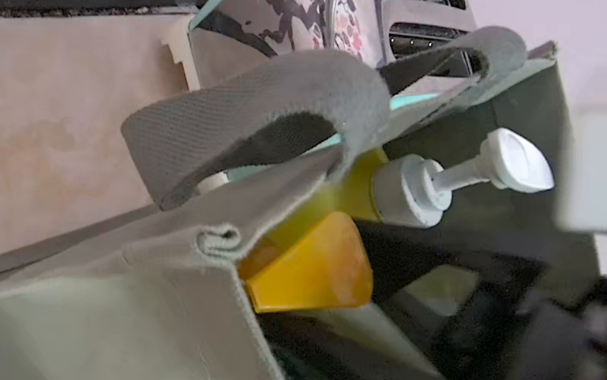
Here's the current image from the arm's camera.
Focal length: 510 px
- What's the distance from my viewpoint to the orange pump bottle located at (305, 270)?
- It's 7.1 in away.
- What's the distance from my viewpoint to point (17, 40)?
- It's 15.0 in away.
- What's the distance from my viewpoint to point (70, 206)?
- It's 14.8 in away.
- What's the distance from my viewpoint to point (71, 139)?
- It's 15.5 in away.
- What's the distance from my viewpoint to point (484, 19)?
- It's 28.3 in away.
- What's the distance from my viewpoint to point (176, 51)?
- It's 19.1 in away.
